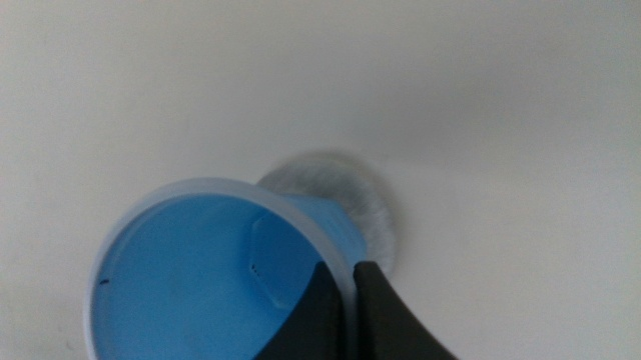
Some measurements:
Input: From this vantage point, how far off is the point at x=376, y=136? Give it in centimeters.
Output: around 24 cm
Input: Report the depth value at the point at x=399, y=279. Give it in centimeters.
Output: around 23 cm
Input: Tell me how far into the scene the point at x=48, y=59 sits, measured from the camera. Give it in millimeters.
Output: around 275 mm
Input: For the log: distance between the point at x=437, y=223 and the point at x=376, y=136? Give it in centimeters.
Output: around 6 cm
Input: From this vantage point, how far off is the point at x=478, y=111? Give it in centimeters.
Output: around 23 cm
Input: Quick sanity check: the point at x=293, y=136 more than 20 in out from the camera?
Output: no
